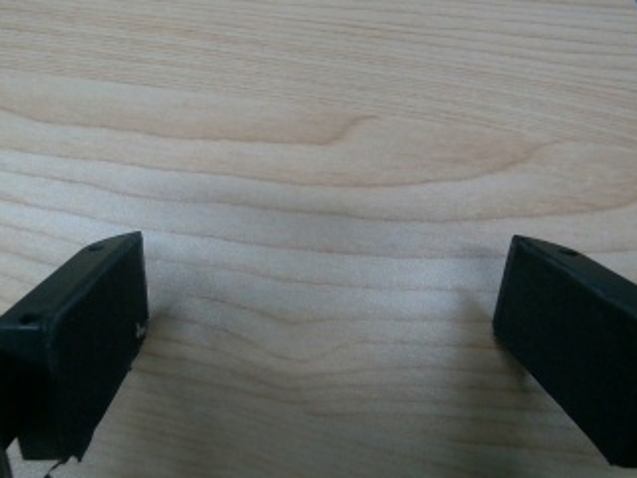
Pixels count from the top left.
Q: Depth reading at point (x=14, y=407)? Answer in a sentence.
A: That's 2.2 inches.
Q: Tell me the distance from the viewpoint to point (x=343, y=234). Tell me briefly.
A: Looks like 4.5 inches.
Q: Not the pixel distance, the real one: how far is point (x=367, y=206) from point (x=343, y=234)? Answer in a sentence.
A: It comes to 0.4 inches.
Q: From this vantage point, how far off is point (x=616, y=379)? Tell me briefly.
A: 2.6 inches.
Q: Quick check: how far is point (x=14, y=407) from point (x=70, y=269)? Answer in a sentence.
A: I'd say 0.9 inches.
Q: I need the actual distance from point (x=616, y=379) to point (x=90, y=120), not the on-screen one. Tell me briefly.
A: Approximately 5.5 inches.
